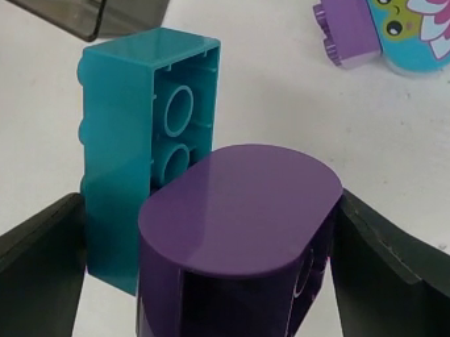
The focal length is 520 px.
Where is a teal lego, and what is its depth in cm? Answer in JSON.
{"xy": [150, 80], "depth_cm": 11.3}
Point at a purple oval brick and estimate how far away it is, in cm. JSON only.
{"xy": [234, 236], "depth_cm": 11.2}
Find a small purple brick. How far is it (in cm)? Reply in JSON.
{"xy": [344, 15], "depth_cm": 22.9}
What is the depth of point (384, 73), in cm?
27.8
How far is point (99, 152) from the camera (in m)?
0.126
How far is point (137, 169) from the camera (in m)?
0.123
